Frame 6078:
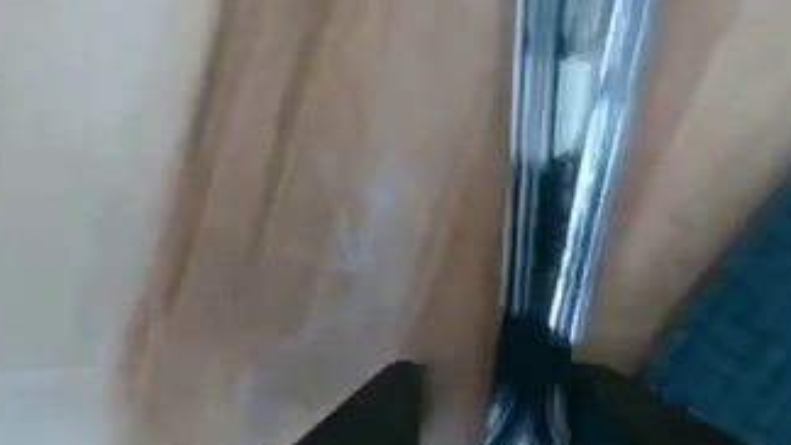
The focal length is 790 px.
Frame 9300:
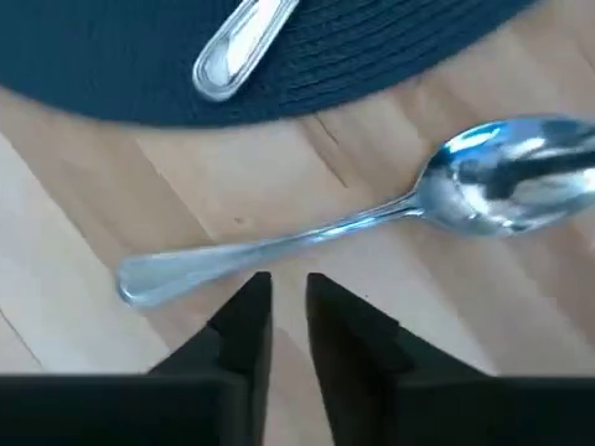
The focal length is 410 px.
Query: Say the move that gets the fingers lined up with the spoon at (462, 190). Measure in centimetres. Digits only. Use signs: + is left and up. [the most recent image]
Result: (-6.3, 1.6)
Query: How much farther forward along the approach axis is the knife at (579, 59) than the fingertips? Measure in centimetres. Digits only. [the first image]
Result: 0.6
